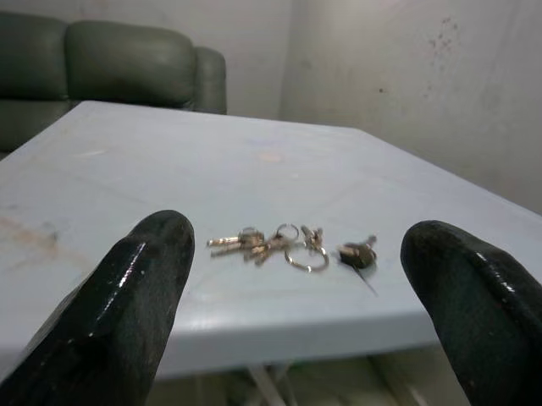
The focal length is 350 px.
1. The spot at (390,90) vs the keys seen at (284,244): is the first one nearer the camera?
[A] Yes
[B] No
[B]
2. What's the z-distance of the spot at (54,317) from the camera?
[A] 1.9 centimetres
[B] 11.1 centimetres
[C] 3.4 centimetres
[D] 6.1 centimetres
[D]
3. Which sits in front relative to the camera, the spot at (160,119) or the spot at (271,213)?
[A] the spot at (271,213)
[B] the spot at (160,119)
[A]
